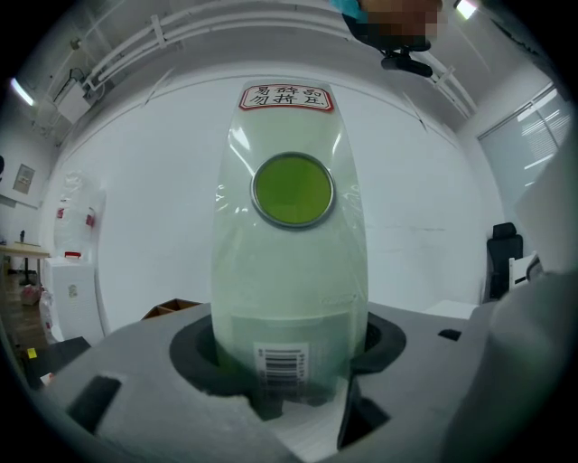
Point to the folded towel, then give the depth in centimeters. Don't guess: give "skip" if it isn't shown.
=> skip
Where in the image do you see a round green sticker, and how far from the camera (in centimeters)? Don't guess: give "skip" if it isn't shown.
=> (293, 190), 7.5 cm
